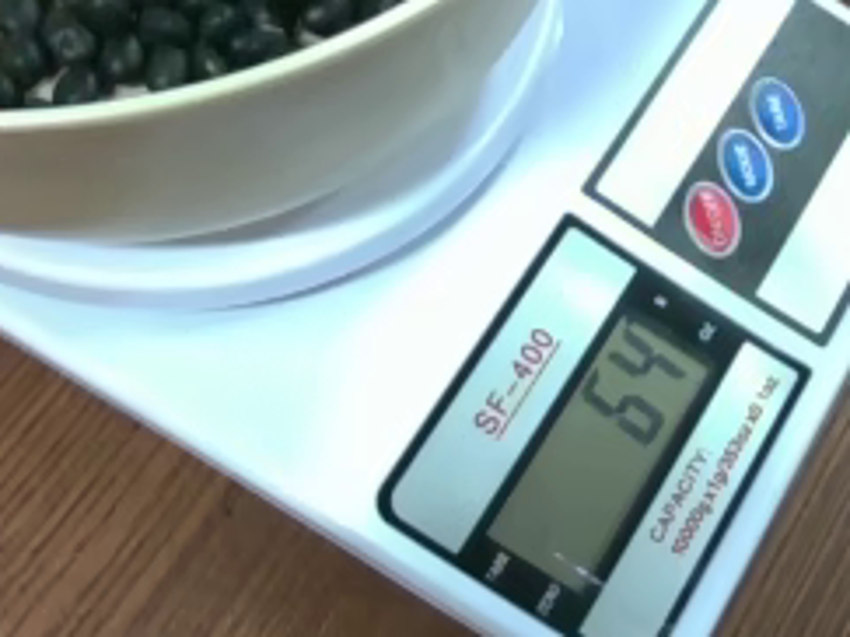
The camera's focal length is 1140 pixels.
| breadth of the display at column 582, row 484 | 0.019 meters |
